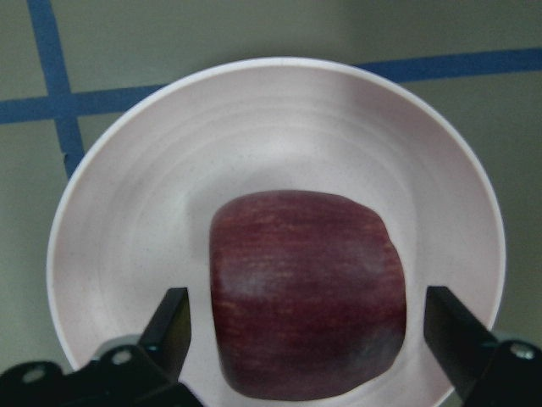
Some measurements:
1. Work out how the tool tip must move in its own frame to touch the plate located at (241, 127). (in cm) Use signs: + is left and down and forward.
[+3, -7, +2]
2. what depth is the apple at
(in cm)
12
